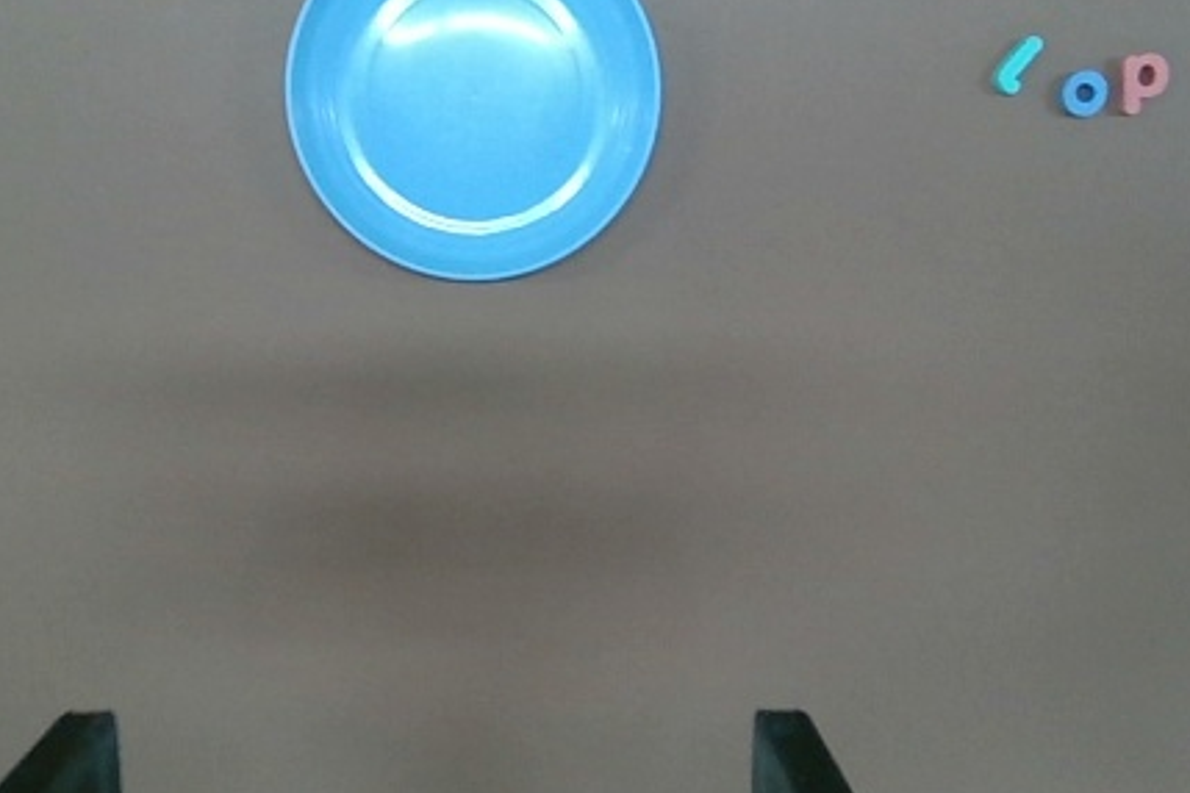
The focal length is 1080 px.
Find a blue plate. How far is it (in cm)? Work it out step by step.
Position in the image: (472, 45)
Edges: (289, 90), (658, 90)
Size in the image = 658 - 289 = 369 px
True size ~ 19.5 cm
Distance from the camera = focal length * true size / size in the image = 1080 * 19.5 / 369 = 57.1 cm
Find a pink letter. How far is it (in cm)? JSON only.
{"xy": [1144, 73], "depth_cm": 60.2}
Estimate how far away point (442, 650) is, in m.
0.653
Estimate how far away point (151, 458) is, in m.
0.625
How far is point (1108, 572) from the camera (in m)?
0.659
